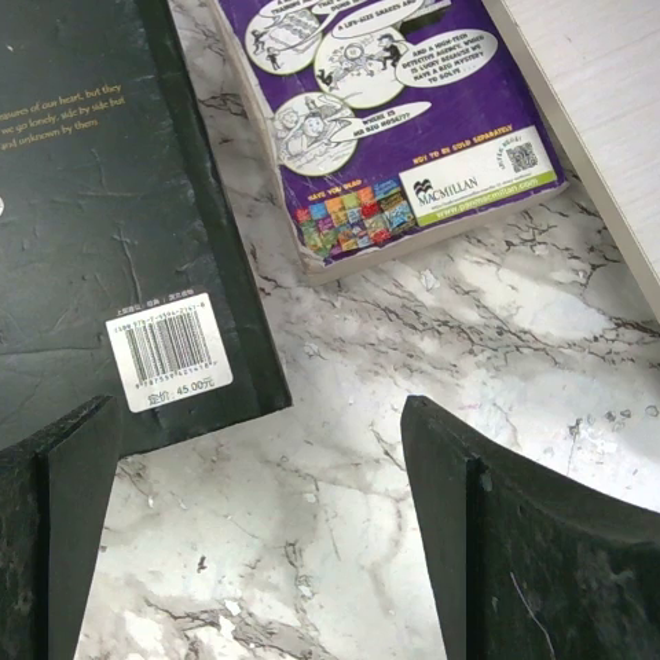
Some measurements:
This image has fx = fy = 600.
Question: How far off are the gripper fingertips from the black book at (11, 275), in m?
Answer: 0.103 metres away.

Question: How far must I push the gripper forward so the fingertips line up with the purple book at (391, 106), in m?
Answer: Roughly 0.185 metres.

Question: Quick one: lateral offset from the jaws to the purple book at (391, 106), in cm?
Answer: About 6.0 centimetres to the right.

